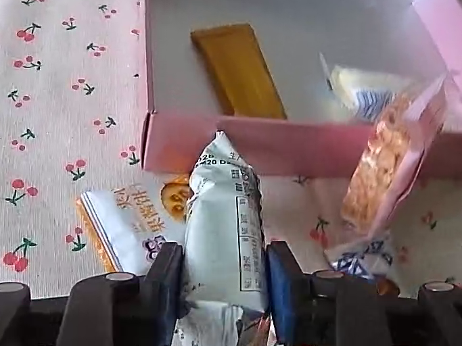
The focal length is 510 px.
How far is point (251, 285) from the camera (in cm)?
12.5
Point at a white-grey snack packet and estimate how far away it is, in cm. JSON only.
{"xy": [224, 232], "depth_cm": 13.7}
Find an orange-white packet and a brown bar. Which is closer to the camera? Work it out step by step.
Orange-white packet: at (126, 219), depth ~ 21.9 cm
Brown bar: at (238, 70), depth ~ 29.9 cm
Comparison: 21.9 < 29.9
Closer: orange-white packet
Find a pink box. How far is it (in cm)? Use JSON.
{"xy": [329, 144], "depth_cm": 25.2}
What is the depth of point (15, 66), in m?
0.29
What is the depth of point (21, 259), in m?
0.21
